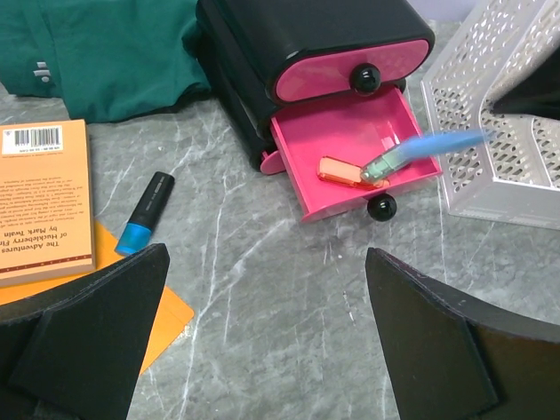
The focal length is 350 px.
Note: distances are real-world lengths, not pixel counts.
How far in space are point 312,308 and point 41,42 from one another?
0.434 meters

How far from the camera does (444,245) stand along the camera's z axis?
0.453 metres

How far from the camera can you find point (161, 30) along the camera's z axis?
17.40 inches

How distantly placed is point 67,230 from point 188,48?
0.862ft

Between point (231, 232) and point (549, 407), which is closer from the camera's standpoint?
point (549, 407)

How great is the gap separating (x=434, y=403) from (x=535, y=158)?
19.38 inches

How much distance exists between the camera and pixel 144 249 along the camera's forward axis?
0.134 metres

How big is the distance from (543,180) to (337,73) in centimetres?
32.0

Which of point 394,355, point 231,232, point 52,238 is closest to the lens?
point 394,355

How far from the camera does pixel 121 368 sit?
0.107 meters

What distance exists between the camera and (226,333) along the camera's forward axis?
0.351m

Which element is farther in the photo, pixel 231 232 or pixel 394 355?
pixel 231 232

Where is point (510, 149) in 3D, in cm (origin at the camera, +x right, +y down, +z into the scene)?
(35.6, -9.3, 53.3)

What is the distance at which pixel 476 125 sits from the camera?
44.6cm

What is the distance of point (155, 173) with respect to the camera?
415mm

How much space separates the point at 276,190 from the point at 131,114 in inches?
8.06

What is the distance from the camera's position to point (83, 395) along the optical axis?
0.087m

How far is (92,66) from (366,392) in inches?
18.83

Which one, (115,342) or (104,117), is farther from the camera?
(104,117)

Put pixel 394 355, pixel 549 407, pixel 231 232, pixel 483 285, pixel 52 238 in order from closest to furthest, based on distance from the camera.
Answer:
pixel 549 407, pixel 394 355, pixel 52 238, pixel 231 232, pixel 483 285

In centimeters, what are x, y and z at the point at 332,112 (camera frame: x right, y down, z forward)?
(6.2, -11.5, 41.1)

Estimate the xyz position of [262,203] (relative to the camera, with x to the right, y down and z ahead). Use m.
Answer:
(-0.021, -0.008, 0.426)

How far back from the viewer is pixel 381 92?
42.1 cm
